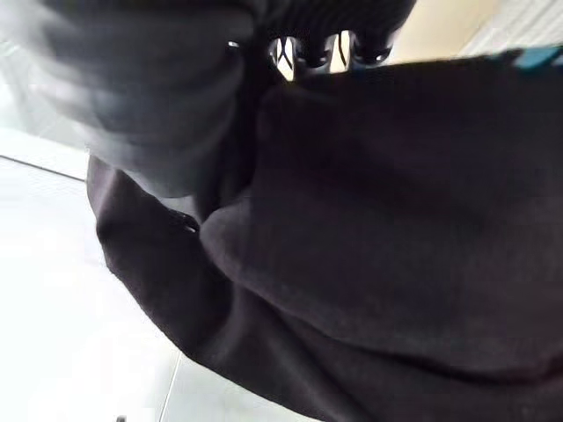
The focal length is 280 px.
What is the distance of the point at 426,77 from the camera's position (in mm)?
69

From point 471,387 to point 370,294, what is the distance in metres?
0.03

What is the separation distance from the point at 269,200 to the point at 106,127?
0.134ft

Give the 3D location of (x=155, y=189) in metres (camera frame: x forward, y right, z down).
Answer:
(0.076, -0.031, -0.010)

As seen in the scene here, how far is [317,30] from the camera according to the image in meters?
0.07

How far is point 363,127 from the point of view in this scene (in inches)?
2.85

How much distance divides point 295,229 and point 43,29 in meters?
0.06

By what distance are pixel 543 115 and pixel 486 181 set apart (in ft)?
0.06

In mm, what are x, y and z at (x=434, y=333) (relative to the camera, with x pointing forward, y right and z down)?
(67, 40, 26)

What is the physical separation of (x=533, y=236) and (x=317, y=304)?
0.06 metres

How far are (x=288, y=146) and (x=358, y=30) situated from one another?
0.04m

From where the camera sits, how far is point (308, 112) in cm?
7.5

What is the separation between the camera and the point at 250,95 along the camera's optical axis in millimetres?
76

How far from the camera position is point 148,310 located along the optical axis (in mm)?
96

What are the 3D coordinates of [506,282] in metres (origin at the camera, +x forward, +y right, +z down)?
(0.076, 0.065, 0.016)

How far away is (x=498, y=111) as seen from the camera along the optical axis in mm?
66

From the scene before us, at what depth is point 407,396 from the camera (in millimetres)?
72

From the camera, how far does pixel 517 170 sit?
0.210 feet
